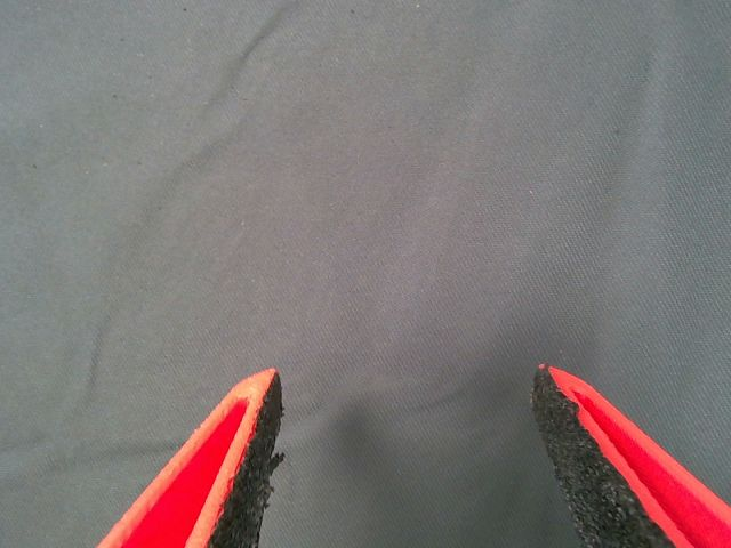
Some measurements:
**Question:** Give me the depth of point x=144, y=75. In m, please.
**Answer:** ~0.142 meters

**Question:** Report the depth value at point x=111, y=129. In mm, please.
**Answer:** ~143 millimeters

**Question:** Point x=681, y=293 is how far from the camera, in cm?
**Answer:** ~13.4 centimeters

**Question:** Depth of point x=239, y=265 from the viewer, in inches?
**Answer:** ~5.6 inches

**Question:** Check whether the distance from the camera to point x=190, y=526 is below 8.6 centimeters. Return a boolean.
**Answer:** true

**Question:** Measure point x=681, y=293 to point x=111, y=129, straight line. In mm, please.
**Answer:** ~189 millimeters

